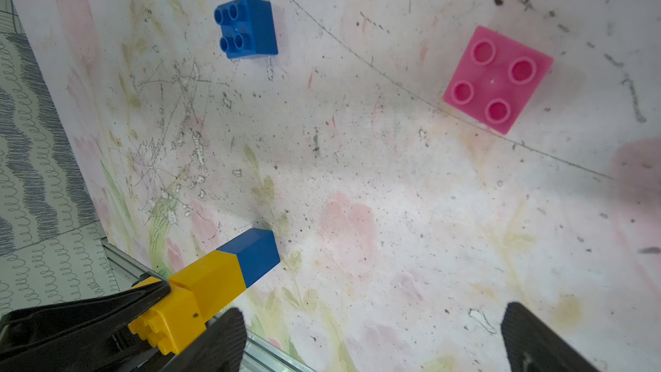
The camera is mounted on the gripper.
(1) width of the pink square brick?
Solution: about 3.1 centimeters
